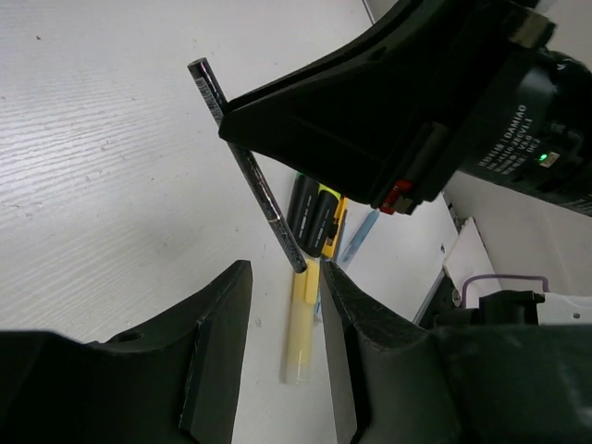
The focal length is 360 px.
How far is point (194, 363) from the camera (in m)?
0.070
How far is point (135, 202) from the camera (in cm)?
26.1
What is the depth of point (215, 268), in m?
0.297
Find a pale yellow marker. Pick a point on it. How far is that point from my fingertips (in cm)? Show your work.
Where the fingertips would meet: at (284, 266), depth: about 14.9 cm
Pale yellow marker: at (305, 287), depth: about 35.0 cm
Forward = object depth - fingertip depth = 35.0 - 14.9 = 20.1 cm
Right of the fingertips: about 1.3 cm
Down from the fingertips: about 4.2 cm
Total distance = sqrt(forward^2 + right^2 + down^2) = sqrt(20.1^2 + 1.3^2 + 4.2^2) = 20.6 cm
